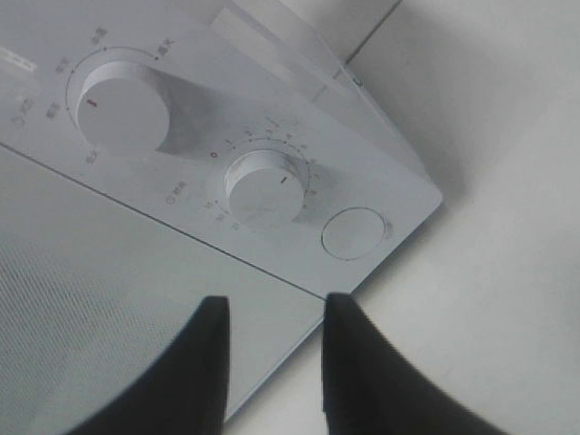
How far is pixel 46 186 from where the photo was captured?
0.24m

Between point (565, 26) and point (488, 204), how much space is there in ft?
0.37

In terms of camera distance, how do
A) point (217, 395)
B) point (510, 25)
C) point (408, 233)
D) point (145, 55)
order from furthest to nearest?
point (510, 25)
point (408, 233)
point (145, 55)
point (217, 395)

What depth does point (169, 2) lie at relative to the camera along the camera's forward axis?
205mm

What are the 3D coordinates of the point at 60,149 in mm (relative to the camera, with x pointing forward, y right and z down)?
(229, -102, -30)

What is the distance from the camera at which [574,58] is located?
28.4 centimetres

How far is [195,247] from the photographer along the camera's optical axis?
10.74 inches

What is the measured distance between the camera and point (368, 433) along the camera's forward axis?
0.09 metres

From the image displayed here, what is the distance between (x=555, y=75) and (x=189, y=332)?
27.0cm

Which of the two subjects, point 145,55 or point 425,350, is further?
point 425,350

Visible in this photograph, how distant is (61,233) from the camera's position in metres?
0.25

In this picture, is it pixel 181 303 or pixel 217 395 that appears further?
pixel 181 303

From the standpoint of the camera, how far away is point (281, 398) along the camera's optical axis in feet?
1.14

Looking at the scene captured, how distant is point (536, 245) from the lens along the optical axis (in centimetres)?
25.0

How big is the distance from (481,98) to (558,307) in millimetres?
148

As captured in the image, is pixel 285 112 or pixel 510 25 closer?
pixel 285 112

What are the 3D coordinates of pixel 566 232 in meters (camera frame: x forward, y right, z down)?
(0.241, 0.123, 0.006)

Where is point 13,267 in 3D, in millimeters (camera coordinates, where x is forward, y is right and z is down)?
(258, -137, 25)

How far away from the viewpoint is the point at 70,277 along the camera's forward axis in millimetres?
269

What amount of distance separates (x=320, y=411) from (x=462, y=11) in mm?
296

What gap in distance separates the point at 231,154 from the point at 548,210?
0.15m

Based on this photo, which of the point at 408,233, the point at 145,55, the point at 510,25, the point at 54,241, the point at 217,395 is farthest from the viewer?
the point at 510,25
